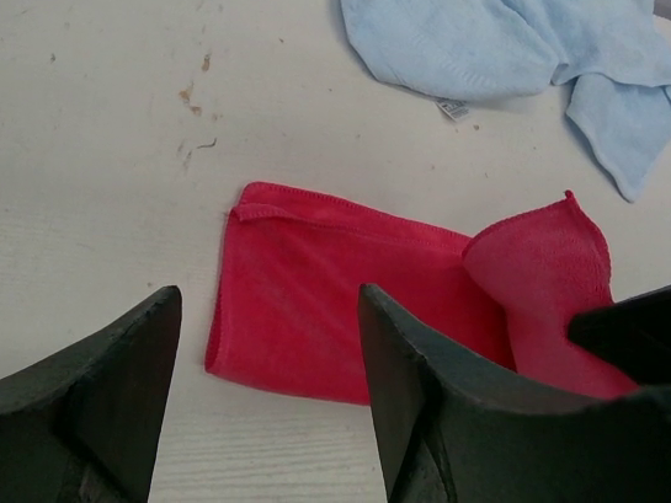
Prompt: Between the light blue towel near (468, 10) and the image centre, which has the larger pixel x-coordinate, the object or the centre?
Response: The object.

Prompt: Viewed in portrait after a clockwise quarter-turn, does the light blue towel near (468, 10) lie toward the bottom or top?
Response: Bottom.

